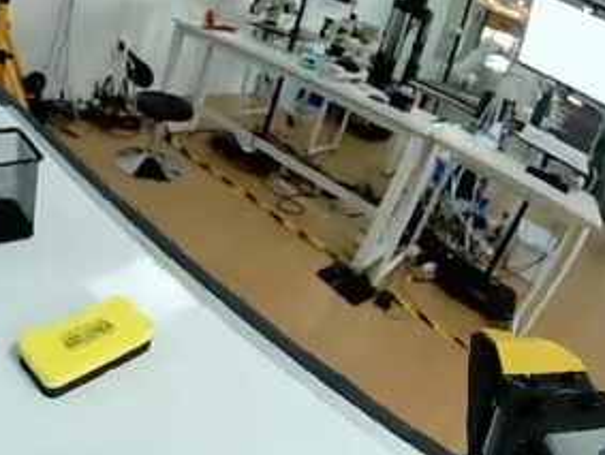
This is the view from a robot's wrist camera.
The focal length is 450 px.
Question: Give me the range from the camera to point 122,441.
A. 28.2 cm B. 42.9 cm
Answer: A

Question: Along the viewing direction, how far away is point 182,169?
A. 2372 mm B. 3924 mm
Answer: A

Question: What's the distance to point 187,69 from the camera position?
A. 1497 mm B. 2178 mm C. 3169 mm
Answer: C

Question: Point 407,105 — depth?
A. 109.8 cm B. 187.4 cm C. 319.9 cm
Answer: B

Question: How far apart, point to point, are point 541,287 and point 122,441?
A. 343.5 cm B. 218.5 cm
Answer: B

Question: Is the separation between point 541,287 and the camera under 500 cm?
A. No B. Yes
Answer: B

